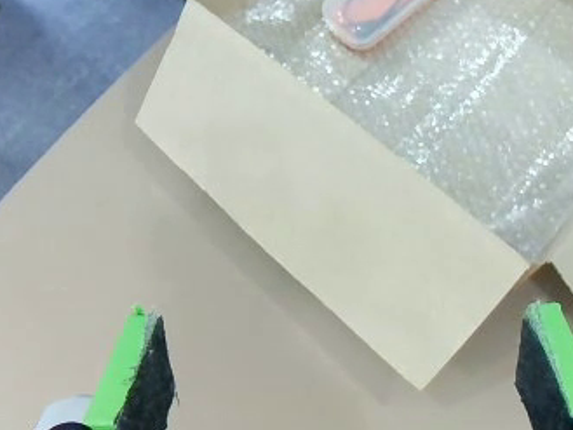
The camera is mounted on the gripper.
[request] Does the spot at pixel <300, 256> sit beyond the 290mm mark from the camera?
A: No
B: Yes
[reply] B: Yes
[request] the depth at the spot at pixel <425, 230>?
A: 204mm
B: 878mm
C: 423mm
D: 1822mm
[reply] C: 423mm
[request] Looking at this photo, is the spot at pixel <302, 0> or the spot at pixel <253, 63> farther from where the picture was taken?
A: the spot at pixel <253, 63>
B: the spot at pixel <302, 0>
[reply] B: the spot at pixel <302, 0>
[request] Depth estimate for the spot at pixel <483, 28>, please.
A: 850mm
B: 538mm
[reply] B: 538mm
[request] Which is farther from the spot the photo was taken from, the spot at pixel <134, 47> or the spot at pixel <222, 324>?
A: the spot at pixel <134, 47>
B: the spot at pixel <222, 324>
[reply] A: the spot at pixel <134, 47>
